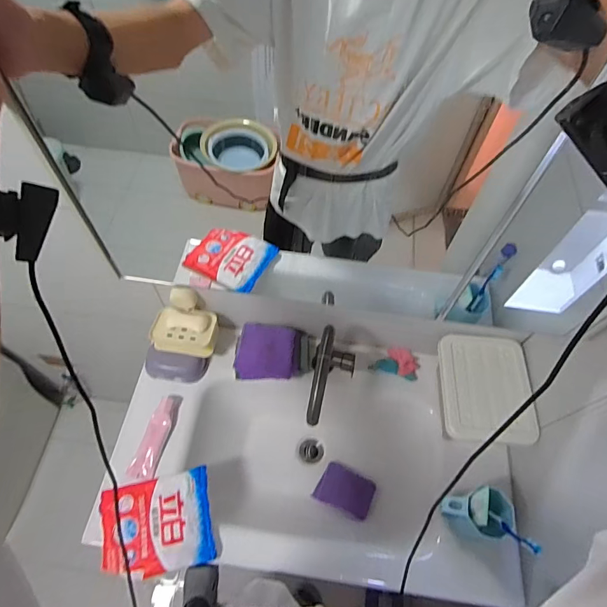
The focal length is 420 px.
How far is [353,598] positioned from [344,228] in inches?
49.74

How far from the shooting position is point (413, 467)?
921 mm

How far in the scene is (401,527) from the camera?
2.943ft

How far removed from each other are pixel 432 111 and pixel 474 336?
0.456 metres

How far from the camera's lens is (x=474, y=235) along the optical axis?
1085mm

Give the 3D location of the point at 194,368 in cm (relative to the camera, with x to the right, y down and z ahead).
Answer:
(-24.3, 14.4, 93.0)

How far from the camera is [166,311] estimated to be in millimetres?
924

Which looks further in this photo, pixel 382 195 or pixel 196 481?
pixel 382 195

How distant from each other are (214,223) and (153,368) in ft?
5.237

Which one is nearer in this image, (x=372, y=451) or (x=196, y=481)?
(x=196, y=481)

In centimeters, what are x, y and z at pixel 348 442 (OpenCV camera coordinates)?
(10.6, 32.8, 98.5)

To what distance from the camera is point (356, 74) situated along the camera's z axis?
2.355 ft

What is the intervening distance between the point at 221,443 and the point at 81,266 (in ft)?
2.473

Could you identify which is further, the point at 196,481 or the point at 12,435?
the point at 12,435

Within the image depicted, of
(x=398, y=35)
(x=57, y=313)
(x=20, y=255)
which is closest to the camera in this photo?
(x=20, y=255)

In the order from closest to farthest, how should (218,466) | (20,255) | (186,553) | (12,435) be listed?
(20,255)
(186,553)
(218,466)
(12,435)

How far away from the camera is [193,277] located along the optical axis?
107.0 centimetres

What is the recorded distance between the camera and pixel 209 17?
61.2cm

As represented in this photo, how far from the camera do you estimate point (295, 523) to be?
93.6 cm

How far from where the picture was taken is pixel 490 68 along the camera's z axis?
2.057ft

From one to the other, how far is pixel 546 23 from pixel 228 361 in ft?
2.701

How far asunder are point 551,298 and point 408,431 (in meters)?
0.437

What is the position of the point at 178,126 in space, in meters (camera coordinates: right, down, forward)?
(-0.628, -0.890, 2.097)
